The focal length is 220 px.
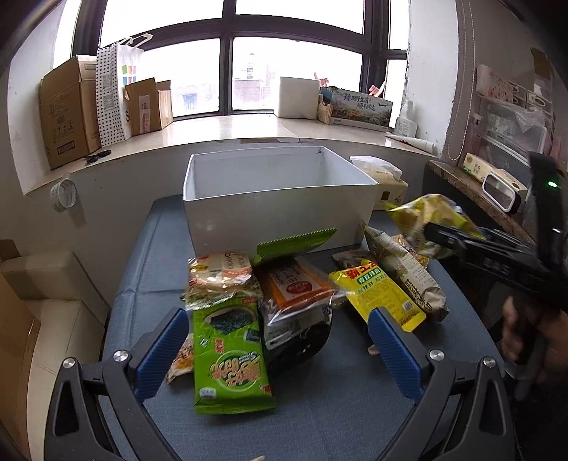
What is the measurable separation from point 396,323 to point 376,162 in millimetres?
442

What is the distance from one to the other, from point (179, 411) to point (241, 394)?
0.078m

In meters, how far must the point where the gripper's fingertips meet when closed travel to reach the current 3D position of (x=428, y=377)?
0.094

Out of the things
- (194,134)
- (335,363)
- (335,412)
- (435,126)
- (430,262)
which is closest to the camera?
(335,412)

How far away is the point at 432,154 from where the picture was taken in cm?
61.1

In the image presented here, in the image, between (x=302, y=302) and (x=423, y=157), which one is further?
(x=423, y=157)

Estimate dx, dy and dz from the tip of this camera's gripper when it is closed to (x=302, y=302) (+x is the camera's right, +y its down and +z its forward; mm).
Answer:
(21, 18, 67)

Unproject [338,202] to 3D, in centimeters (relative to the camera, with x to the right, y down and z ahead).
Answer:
(8.6, -6.3, 30.9)

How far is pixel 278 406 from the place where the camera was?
0.179 m

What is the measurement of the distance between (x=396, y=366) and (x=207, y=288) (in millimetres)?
194

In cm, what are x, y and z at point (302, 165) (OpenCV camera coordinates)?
(5.1, -18.3, 47.0)

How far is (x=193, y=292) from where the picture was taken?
21.9 cm

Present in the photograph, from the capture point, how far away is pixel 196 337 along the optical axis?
0.646 feet

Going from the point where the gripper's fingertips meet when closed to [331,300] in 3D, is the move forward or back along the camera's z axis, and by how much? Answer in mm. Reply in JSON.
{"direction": "forward", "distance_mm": 72}

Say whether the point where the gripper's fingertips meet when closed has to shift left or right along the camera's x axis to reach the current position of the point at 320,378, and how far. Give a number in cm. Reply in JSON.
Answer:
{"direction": "right", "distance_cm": 4.5}

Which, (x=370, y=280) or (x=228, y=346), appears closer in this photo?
(x=228, y=346)

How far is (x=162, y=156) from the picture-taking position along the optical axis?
431mm

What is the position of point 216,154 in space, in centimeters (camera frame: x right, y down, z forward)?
(-12.8, -18.5, 40.1)

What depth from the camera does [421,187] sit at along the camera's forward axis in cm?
65.8

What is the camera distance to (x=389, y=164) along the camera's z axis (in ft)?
1.430

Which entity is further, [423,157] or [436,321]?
[423,157]

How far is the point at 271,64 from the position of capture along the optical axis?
760 millimetres

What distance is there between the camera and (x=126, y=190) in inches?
17.80

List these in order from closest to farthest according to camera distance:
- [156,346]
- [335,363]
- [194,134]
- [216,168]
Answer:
1. [156,346]
2. [335,363]
3. [216,168]
4. [194,134]

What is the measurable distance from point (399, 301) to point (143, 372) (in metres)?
0.271

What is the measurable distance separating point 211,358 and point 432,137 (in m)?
0.928

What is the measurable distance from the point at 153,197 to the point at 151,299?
33.2 cm
